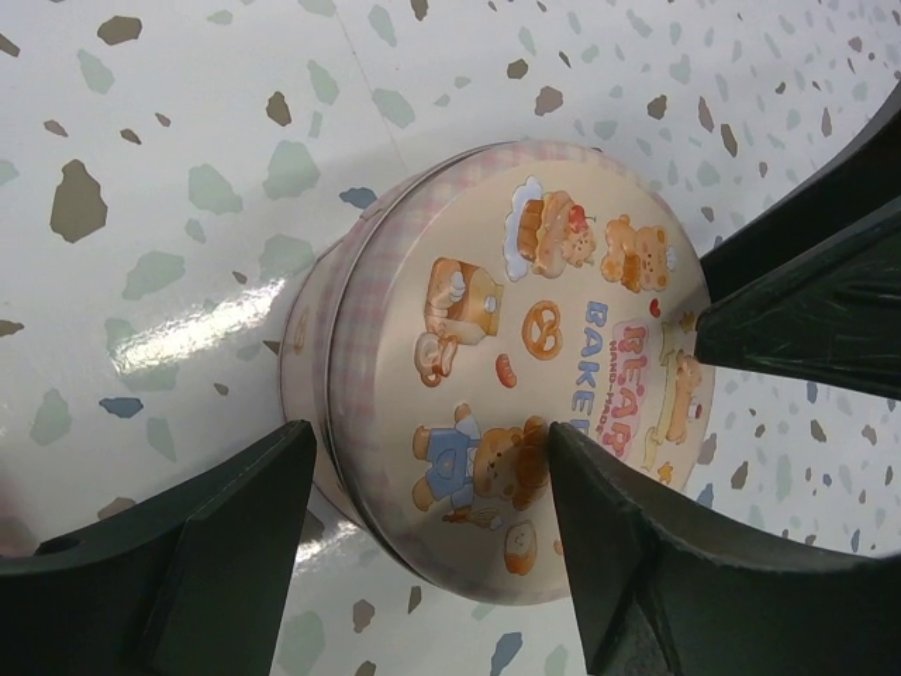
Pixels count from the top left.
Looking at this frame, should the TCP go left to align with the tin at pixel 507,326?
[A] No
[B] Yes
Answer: [A] No
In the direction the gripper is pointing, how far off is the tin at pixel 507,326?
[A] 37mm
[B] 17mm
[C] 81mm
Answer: [B] 17mm
